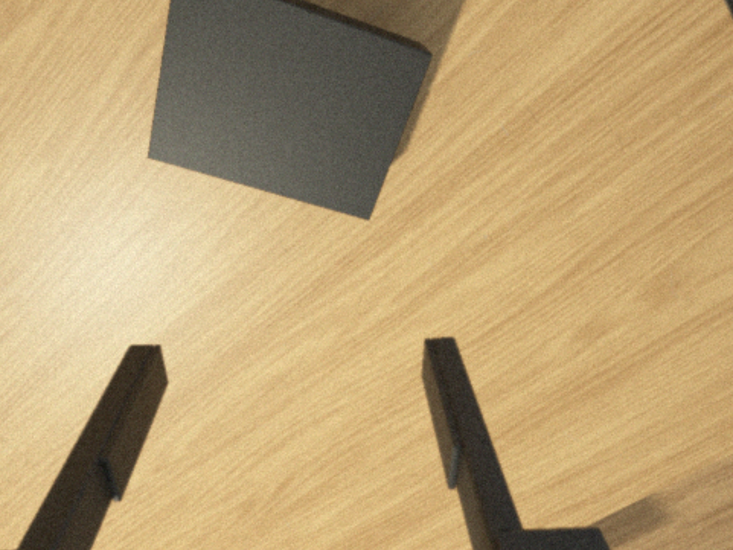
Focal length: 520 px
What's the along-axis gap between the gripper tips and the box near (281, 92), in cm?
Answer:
15.8 centimetres
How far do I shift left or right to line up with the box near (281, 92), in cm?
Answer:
Left: 1.4 centimetres
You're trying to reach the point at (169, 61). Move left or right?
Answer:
Left
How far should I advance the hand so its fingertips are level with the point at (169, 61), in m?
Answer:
0.158 metres
